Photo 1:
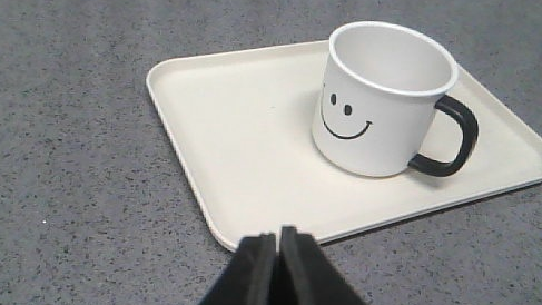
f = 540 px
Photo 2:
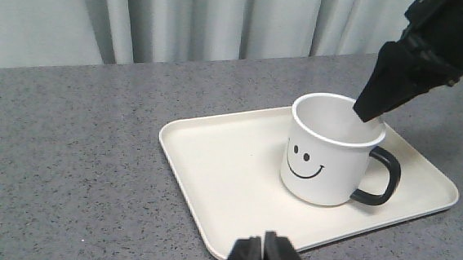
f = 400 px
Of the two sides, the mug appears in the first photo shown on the right.
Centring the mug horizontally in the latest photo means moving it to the left.
